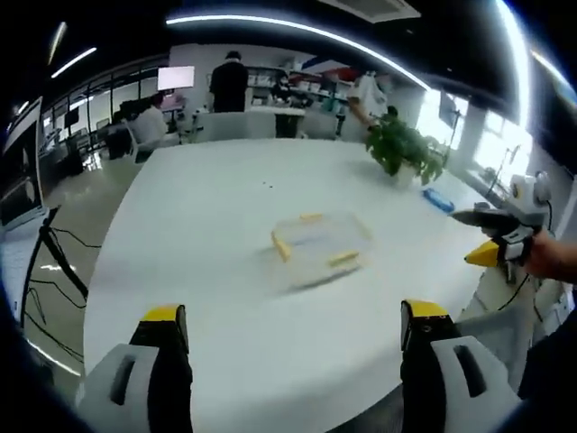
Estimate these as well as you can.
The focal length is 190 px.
Checking the white table at (207, 225) against the surface at (392, 332), the one with less depth is the surface at (392, 332).
Of the surface at (429, 179) and the surface at (238, 123), the one sitting further away is the surface at (238, 123).
Between the surface at (392, 332) and the surface at (429, 179), the distance is 29.7 in.
